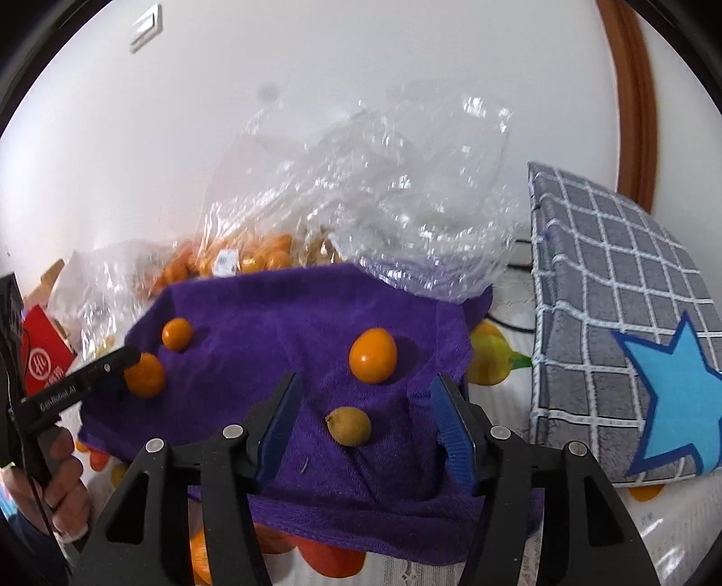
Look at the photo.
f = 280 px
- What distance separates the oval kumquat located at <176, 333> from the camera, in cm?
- ~23.1 cm
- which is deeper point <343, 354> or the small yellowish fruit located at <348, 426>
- point <343, 354>
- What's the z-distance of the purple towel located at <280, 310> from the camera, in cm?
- ~26.5 cm
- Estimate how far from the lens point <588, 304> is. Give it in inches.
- ~6.5 in
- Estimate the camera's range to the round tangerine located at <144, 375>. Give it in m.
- ~0.179 m
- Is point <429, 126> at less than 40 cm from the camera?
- yep
